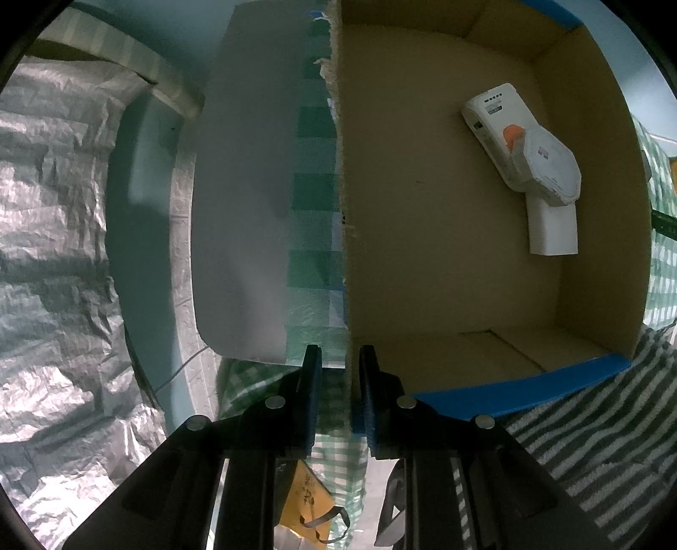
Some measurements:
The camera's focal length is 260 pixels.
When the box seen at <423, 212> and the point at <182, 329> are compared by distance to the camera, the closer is the box seen at <423, 212>.
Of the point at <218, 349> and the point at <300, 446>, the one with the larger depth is the point at <218, 349>.
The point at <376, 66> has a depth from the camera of 16 cm.
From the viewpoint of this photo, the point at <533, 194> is 15 cm away.
